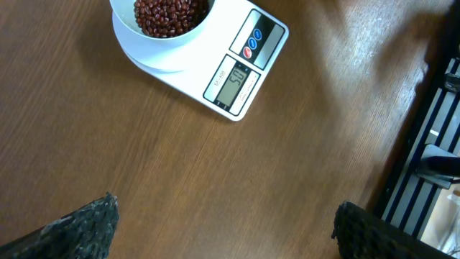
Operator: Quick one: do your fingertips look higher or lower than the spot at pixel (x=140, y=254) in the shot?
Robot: higher
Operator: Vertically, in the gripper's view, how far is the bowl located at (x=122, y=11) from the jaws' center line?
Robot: up by 7.7 cm
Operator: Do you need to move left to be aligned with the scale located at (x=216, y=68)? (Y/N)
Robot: Y
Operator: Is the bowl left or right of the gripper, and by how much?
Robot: left by 12.3 cm
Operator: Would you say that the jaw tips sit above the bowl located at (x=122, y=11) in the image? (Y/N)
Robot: N
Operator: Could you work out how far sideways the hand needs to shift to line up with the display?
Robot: right by 0.7 cm
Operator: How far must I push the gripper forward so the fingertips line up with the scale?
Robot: 24.7 cm
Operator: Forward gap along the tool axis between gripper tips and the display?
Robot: 24.3 cm
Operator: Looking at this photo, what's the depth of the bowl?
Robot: 26.5 cm
